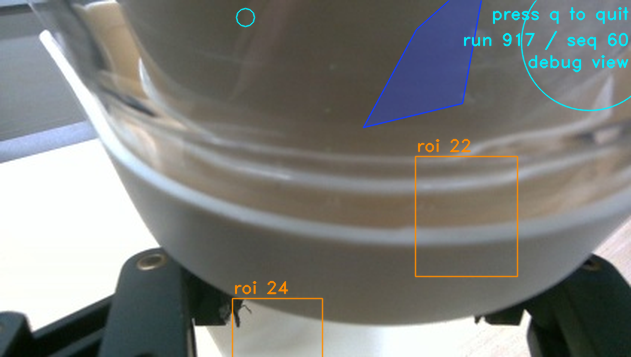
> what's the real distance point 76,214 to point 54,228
0.020 m.
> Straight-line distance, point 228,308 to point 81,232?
0.288 m.
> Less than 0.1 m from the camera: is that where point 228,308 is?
Yes.
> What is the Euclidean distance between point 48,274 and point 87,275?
0.034 m.
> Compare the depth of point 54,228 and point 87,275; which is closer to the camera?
Point 87,275.
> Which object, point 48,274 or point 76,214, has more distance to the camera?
Point 76,214.
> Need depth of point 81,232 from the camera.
0.288 m.
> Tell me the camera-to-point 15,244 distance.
0.284 m.
